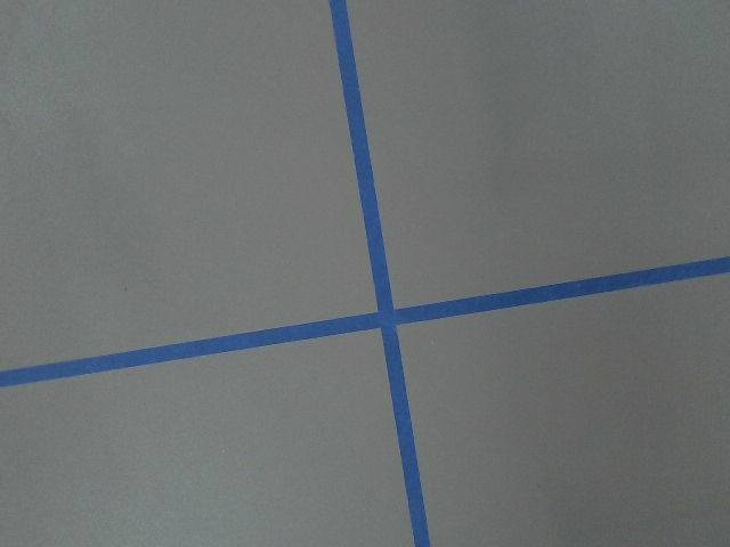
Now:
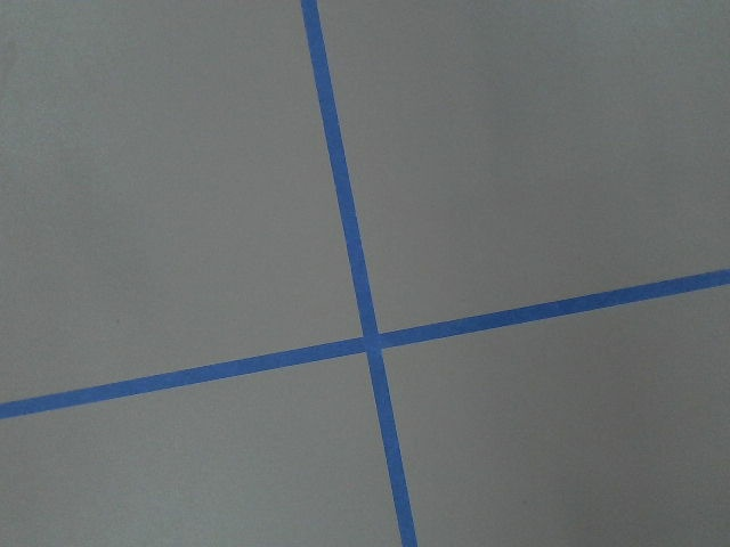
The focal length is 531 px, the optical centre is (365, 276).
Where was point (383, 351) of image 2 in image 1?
[399, 327]
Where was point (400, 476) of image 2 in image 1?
[412, 455]
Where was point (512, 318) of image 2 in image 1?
[531, 297]
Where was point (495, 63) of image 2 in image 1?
[523, 33]
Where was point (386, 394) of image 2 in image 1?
[399, 372]
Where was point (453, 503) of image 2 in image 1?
[464, 483]
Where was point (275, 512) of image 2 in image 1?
[283, 488]
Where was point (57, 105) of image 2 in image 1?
[67, 62]
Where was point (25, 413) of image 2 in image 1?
[27, 381]
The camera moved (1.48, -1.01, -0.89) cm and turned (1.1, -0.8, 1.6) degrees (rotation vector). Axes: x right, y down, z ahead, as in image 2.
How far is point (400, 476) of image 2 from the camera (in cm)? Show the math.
In image 1: (412, 455)
Lens distortion: small
Without the rotation = (412, 455) rotated by (-1.1, 0.8, -1.6) degrees = (425, 465)
Shift in x = 425 - 400 = 25 px
Pixels from centre = 425 - 365 = 60 px
Depth = (focal length * move right - pixels from centre * move ahead) / shift = (531 * 1.48 - 60 * (-0.89)) / 25 = (785.88 - (-53.4)) / 25 = 839.28 / 25 = 33.6 cm
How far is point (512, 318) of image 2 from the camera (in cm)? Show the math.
In image 1: (531, 297)
Lens distortion: small
Without the rotation = (531, 297) rotated by (-1.1, 0.8, -1.6) degrees = (540, 303)
Shift in x = 540 - 512 = 28 px
Pixels from centre = 540 - 365 = 175 px
Depth = (focal length * move right - pixels from centre * move ahead) / shift = (531 * 1.48 - 175 * (-0.89)) / 28 = (785.88 - (-155.75)) / 28 = 941.63 / 28 = 33.6 cm
